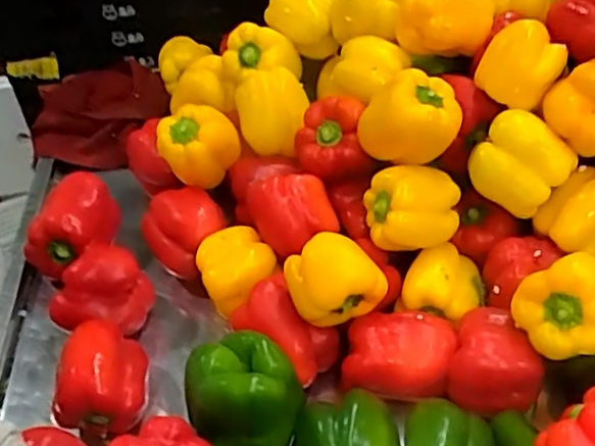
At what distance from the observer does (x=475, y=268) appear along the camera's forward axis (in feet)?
2.080

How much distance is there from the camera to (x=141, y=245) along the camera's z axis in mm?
768

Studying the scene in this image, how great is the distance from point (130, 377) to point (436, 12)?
45.8cm

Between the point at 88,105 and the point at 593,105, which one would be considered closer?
the point at 593,105

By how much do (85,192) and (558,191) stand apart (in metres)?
0.490

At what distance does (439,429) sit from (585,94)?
31.0 cm

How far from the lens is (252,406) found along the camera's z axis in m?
0.491

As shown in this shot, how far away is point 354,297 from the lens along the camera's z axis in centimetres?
56.1

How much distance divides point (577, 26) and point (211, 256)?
1.363 feet

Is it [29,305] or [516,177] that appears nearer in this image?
[516,177]

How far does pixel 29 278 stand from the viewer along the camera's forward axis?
29.02 inches

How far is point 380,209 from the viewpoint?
62.0 centimetres

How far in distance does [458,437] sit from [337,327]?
17.3 centimetres

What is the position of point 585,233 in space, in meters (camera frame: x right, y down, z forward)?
(0.256, 0.009, 0.579)

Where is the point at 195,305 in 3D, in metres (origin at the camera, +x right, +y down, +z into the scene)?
(-0.109, 0.089, 0.712)

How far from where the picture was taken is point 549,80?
1.987ft

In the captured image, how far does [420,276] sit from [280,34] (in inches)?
14.77

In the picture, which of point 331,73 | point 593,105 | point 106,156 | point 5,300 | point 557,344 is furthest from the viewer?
point 106,156

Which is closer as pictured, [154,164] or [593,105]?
[593,105]

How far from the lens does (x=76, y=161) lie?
912mm

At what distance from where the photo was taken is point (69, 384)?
552 millimetres

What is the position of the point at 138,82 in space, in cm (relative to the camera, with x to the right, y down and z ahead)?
(-23.1, -20.4, 100.6)

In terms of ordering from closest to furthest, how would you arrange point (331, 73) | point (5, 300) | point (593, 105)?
point (593, 105)
point (5, 300)
point (331, 73)
